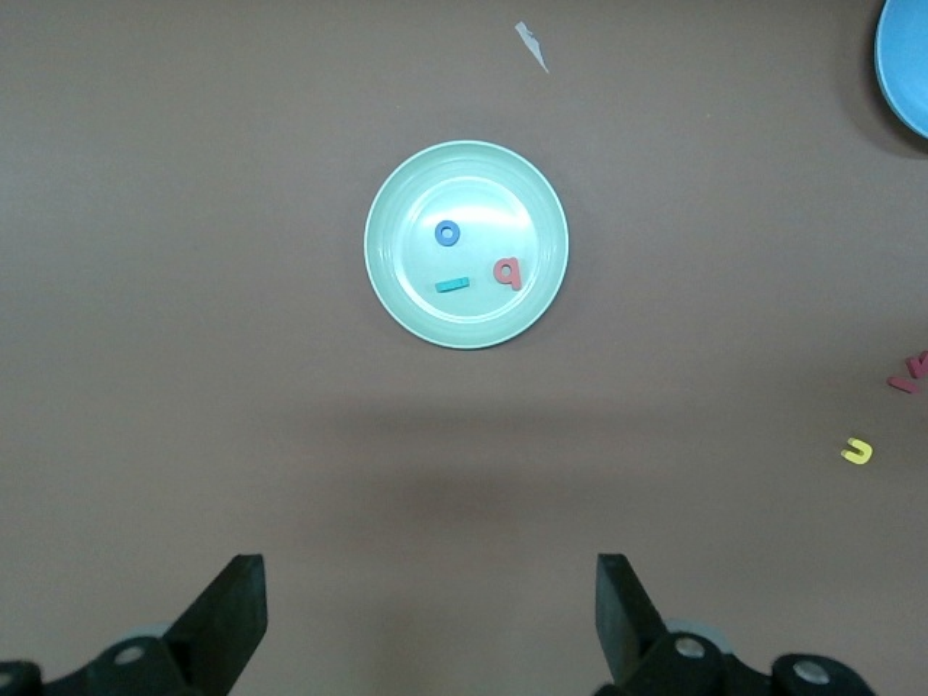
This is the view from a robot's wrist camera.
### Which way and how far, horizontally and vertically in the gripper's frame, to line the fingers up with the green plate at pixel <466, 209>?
7 mm right and 171 mm up

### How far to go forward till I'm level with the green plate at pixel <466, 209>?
408 mm

